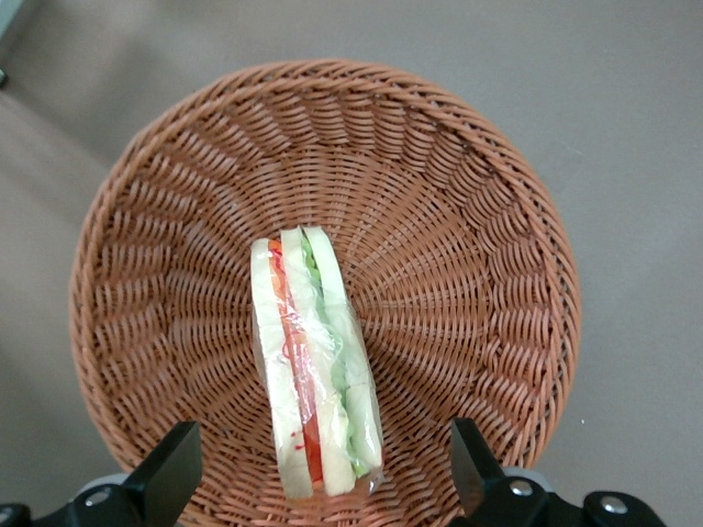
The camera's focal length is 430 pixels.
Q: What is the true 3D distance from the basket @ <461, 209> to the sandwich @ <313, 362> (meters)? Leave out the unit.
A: 0.142
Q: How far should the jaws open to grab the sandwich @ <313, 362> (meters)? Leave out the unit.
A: 0.051
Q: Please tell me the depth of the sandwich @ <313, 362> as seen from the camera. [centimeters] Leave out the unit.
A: 20.2
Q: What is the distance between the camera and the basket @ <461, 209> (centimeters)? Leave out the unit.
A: 27.6
